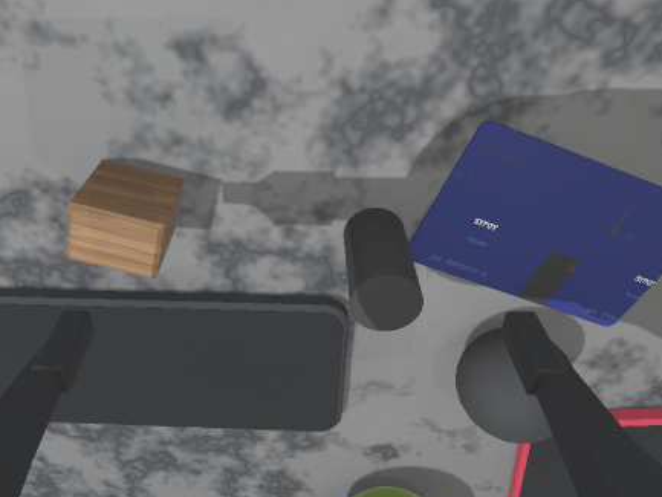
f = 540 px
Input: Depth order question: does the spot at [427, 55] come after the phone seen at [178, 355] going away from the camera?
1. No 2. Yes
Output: 1.
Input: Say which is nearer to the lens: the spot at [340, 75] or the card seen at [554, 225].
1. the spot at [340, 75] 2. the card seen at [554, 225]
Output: 1.
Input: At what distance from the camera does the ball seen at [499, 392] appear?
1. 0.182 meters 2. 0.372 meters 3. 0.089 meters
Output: 1.
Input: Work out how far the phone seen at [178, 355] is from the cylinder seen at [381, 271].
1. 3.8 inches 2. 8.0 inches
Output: 1.
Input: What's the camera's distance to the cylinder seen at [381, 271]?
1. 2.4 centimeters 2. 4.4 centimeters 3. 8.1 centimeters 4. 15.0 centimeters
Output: 4.
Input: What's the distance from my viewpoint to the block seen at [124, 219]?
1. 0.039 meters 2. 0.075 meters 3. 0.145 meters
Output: 3.
